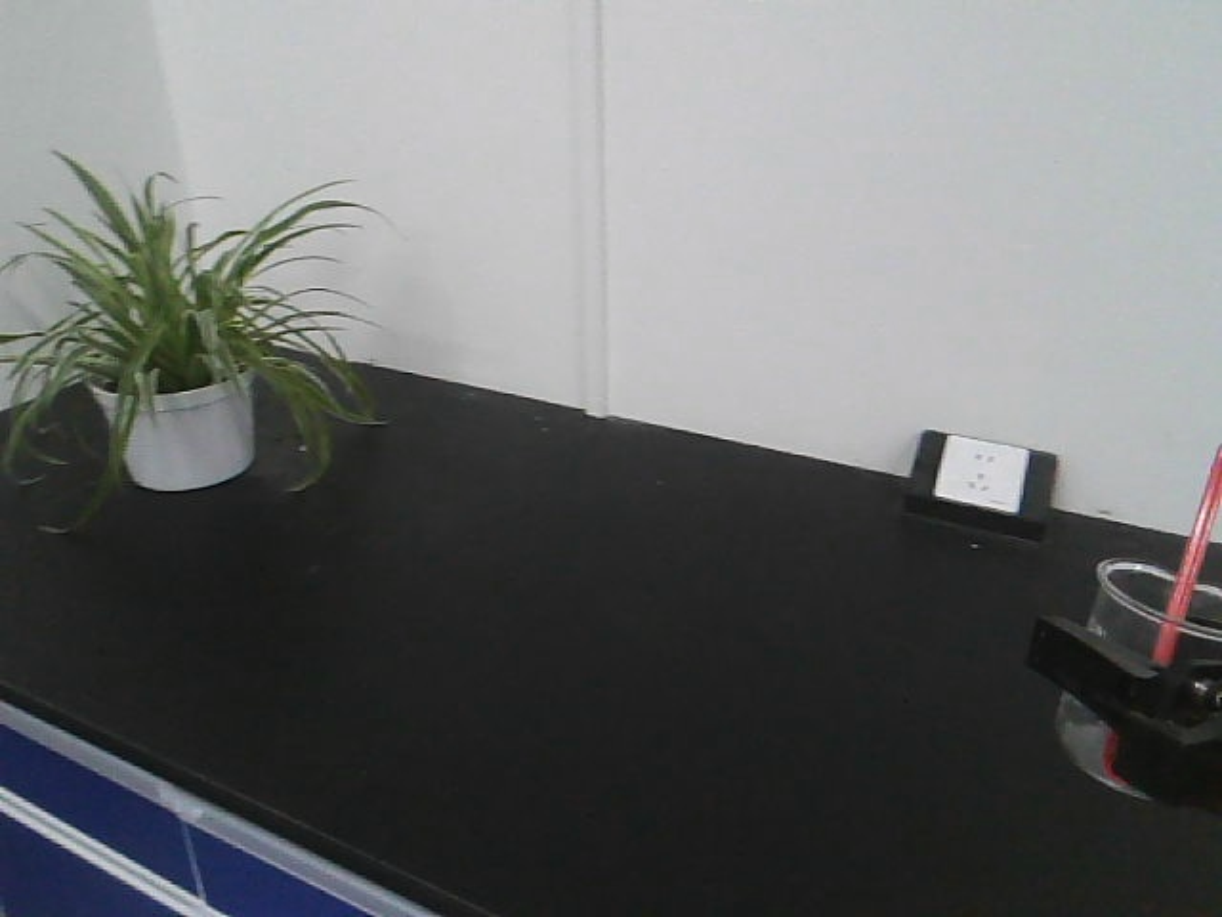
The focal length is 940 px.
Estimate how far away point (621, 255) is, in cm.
121.8
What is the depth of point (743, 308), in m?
1.165
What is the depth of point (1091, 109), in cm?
92.7
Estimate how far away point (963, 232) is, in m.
1.029
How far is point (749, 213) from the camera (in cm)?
111.8
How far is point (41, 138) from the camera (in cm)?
127.8
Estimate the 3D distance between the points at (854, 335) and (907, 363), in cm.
7.0
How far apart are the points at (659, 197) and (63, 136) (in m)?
0.840
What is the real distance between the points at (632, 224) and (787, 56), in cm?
27.2
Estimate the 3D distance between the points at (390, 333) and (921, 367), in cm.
78.3
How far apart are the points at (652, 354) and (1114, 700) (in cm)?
96.4
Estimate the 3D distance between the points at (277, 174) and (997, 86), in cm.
103.2
